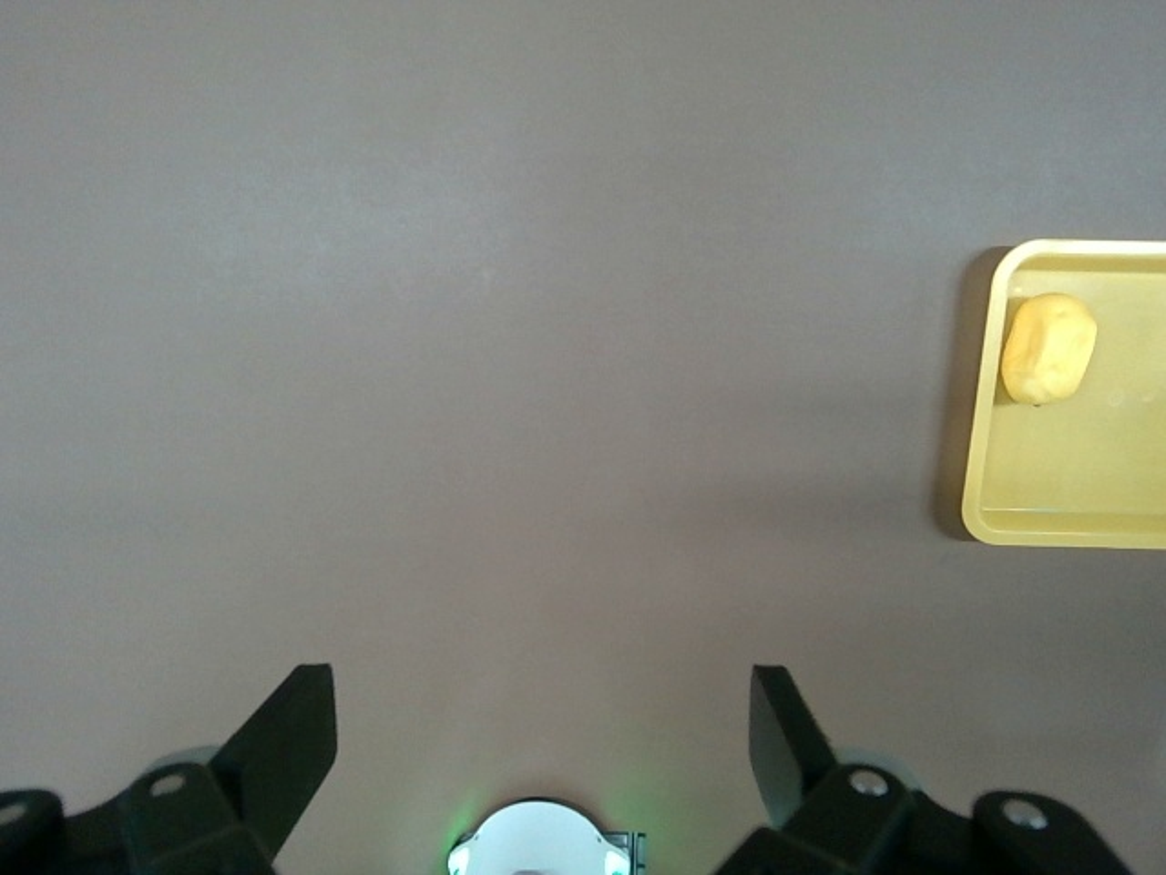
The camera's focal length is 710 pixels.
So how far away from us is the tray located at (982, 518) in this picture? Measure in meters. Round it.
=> 0.63 m
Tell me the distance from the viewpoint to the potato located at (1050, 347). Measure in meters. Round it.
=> 0.57 m
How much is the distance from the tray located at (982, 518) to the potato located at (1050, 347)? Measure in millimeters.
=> 158 mm
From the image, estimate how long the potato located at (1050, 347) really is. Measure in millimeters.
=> 94 mm
